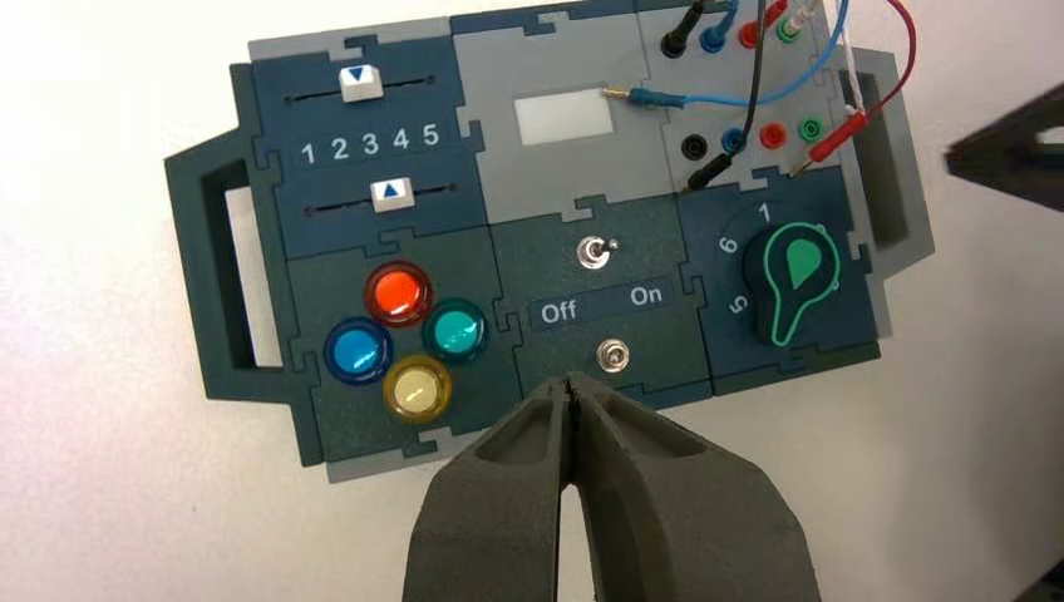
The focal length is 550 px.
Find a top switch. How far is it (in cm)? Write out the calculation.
Position in the image: (360, 78)
Edge pixels: (340, 86), (380, 79)
Apparent size = sqrt((380 - 340)^2 + (86 - 79)^2) = 41 px
Physical size ≈ 1.9 cm
Distance from the camera = focal length * physical size / apparent size = 550 * 1.9 / 41 = 25.5 cm
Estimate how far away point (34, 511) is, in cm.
32.0
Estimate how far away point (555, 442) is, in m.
0.097
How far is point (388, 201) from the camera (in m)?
0.255
